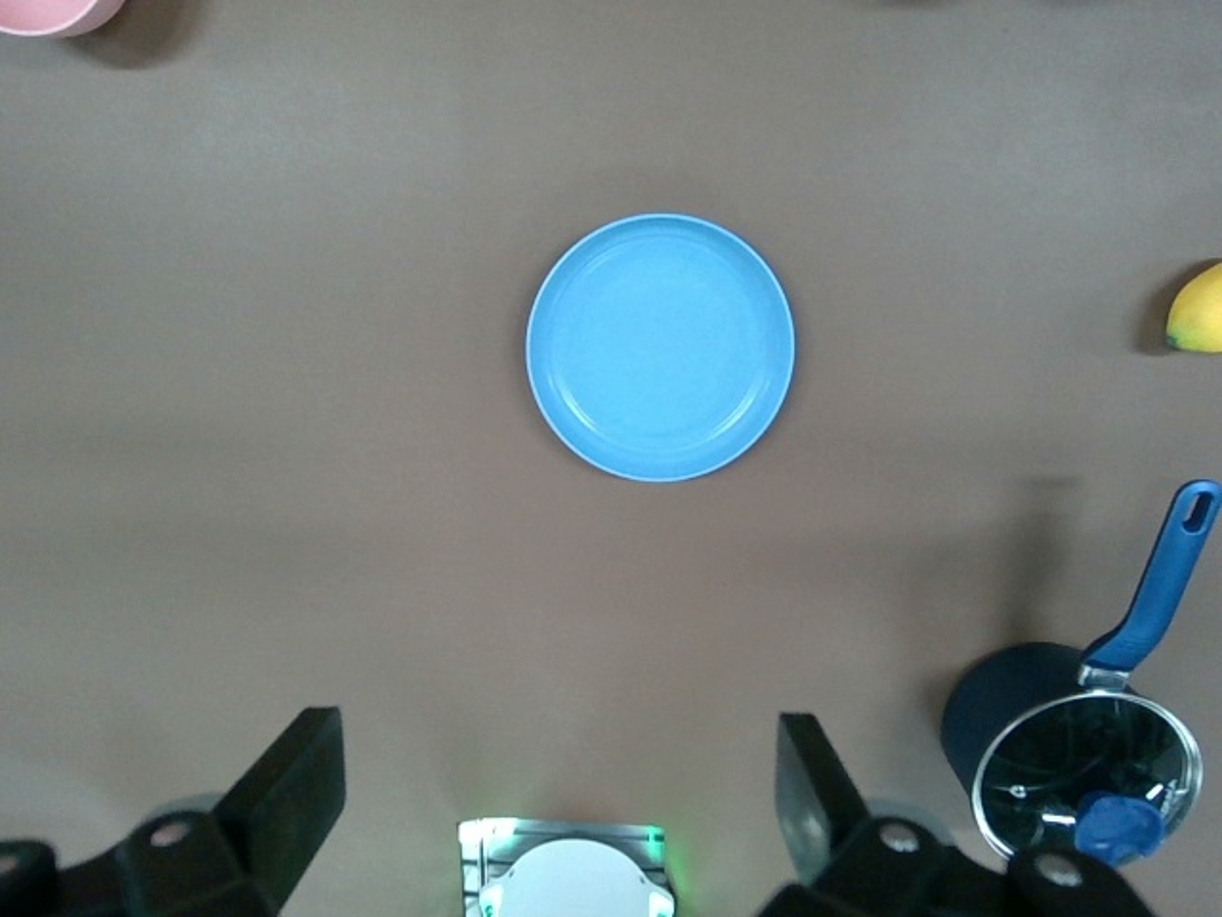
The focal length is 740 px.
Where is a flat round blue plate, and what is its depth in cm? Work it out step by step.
Pixel: (663, 346)
Endpoints: (526, 348), (795, 348)
Span in pixels = 795 - 526 = 269 px
Physical span ~ 19.9 cm
Distance = focal length * physical span / span in pixels = 740 * 19.9 / 269 = 54.7 cm
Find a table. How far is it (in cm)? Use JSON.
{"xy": [287, 535], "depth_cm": 61.8}
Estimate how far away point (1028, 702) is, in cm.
55.1
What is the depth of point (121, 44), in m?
0.520
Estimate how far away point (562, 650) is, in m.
0.639
